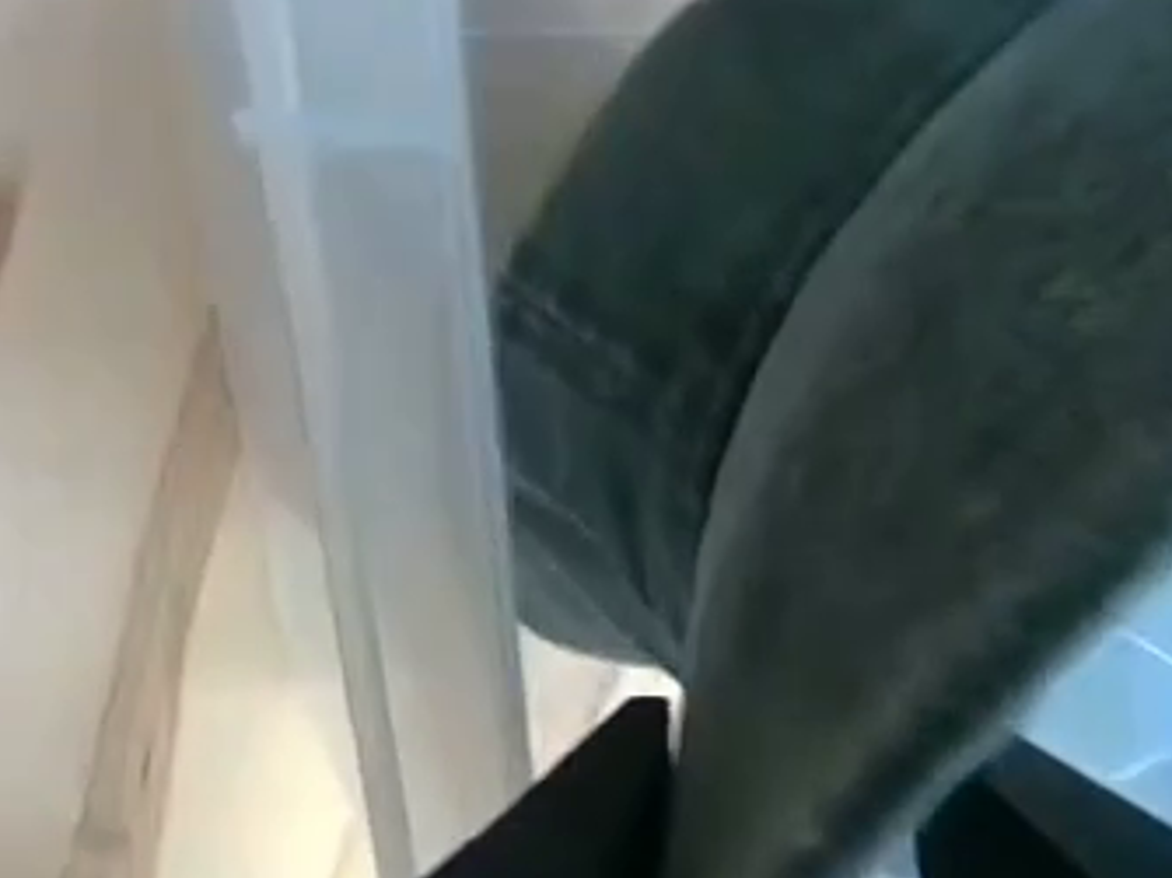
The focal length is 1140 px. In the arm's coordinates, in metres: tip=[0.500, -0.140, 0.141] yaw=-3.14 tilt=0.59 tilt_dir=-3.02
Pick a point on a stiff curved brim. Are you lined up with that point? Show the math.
Stiff curved brim: pixel (799, 641)
Spot straight below the gripper: (348, 485)
Error right in the image ≈ -0.013 m (measured parallel to the ground, though from here the point appears right of the landing spot)
Error up in the image ≈ 0.019 m (measured parallel to the ground, though from here the point appears below the landing spot)
Image right, in the arm's axes = (cos(yaw), sin(yaw)) = (cos(-3.14), sin(-3.14)) = (-1.000, -0.002)
Image up, in the arm's axes = (-sin(yaw), cos(yaw)) = (0.002, -1.000)
Move = error right × image right + error up × image up = -0.013 × (-1.000, -0.002) + 0.019 × (0.002, -1.000) = (0.013, -0.019) m
Goal = tip + move = (0.500, -0.140) + (0.013, -0.019) = (0.513, -0.159) m
Length of the move = √(0.013² + (-0.019)²) = 0.023 m
Lined up (within 0.02 m)? 0.023 ≥ 0.02, so no
